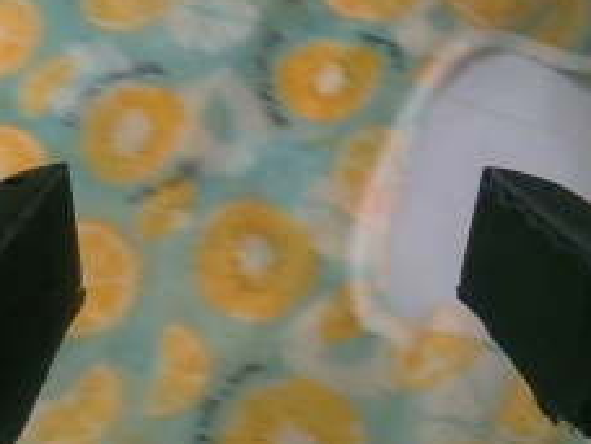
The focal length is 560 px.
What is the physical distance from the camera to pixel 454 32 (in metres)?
0.28

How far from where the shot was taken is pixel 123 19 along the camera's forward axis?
24.7 centimetres

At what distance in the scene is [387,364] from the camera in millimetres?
195

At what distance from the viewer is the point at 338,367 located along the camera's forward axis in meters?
0.19

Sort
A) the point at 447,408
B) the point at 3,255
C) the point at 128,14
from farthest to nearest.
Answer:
the point at 128,14 → the point at 447,408 → the point at 3,255

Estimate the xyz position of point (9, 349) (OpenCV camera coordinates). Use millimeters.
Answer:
(-43, 19, 79)

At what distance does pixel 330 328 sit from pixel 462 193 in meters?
0.08

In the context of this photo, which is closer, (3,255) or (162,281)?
(3,255)

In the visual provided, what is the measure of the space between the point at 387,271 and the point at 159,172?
0.09 m

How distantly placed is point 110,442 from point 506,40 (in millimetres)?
247

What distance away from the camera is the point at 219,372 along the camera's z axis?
183mm

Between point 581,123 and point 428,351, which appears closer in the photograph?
point 428,351

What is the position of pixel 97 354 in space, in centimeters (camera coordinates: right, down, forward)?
(-6.8, 4.5, 18.4)

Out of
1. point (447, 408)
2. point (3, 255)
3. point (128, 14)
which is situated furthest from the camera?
point (128, 14)

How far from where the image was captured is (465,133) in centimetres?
25.1

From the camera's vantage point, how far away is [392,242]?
0.22m

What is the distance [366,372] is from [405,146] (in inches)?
3.83

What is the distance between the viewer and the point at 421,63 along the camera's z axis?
10.44 inches

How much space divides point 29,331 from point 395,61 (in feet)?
0.70

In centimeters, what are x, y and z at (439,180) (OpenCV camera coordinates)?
(5.7, -1.6, 23.7)

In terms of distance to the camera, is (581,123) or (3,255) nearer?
(3,255)

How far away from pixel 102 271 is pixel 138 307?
0.02m

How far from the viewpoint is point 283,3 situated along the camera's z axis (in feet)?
0.87
